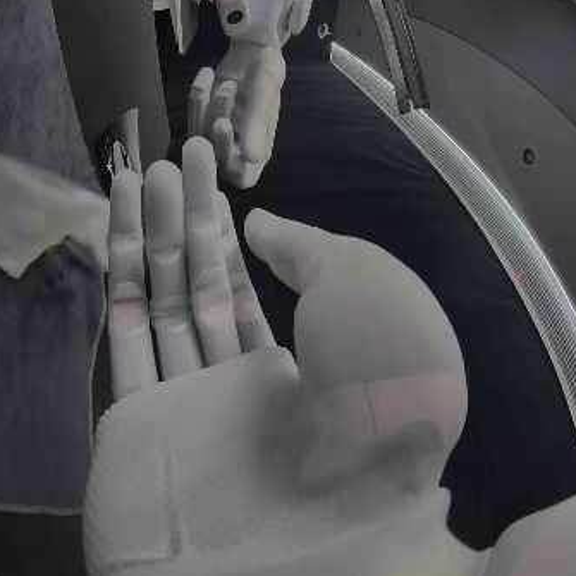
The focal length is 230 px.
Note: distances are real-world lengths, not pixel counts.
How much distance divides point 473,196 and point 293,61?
1810mm

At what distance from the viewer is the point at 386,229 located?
3.265 feet

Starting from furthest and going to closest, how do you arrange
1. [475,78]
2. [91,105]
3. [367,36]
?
[367,36], [475,78], [91,105]

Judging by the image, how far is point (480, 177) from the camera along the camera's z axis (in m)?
0.926

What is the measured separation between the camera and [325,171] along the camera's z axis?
111.8cm

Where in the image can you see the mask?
[38,207]

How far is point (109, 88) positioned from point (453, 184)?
5.055ft

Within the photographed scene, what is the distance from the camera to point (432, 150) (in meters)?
1.161

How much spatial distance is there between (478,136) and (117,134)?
151.8 cm

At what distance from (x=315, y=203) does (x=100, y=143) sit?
90.4 cm

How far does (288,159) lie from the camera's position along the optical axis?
3.746 feet

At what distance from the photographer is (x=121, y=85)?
0.267 metres

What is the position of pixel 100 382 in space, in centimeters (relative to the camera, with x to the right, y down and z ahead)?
(-23.5, 10.6, 23.1)

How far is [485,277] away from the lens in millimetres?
915

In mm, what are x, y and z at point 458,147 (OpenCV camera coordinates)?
(980, -602, 996)

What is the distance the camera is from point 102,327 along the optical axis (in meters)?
0.237

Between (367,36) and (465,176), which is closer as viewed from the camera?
(465,176)

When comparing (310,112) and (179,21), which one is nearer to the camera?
(179,21)
